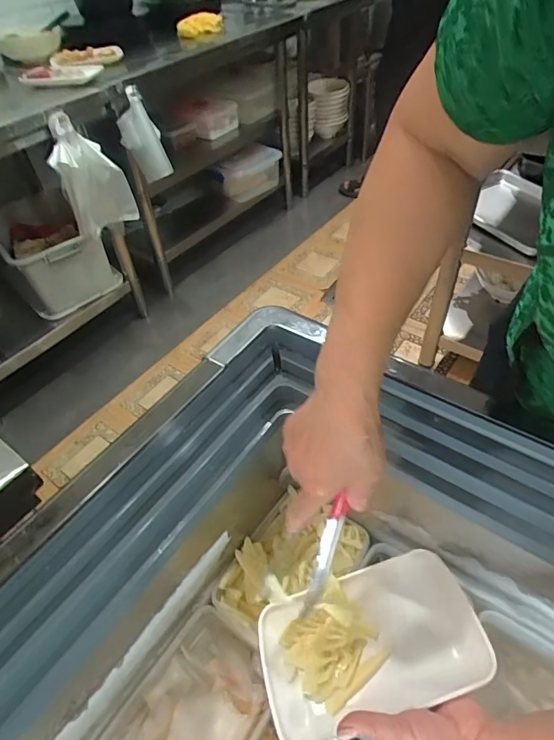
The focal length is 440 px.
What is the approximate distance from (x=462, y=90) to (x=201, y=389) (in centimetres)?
31.6

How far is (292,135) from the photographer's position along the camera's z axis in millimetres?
1837

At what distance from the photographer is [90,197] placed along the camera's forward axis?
1.201 meters

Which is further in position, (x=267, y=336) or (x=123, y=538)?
(x=267, y=336)

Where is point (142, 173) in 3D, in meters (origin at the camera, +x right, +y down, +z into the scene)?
(-0.430, -0.626, 1.411)

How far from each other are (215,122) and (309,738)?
1.630 metres

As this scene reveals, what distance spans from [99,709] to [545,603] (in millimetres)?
439

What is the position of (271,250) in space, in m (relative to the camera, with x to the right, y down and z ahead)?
(-0.027, -0.545, 2.033)

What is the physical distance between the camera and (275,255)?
6.693 ft

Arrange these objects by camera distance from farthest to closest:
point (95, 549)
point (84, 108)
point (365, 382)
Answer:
point (84, 108), point (95, 549), point (365, 382)

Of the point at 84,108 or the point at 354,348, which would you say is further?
the point at 84,108

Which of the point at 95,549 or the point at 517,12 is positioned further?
the point at 95,549

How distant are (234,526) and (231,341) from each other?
0.244 m

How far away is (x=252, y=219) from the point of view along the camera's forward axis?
1.862 metres

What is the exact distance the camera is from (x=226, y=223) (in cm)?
175.2

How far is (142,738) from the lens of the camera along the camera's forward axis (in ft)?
1.483

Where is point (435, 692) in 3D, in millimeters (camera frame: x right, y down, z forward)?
(144, 293, 403)

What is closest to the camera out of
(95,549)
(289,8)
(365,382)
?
(365,382)

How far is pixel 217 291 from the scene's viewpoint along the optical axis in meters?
1.828

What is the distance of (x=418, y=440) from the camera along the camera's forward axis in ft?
1.415

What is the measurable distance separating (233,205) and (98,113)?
26.04 inches

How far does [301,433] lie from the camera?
1.139ft

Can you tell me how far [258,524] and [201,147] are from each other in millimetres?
1373
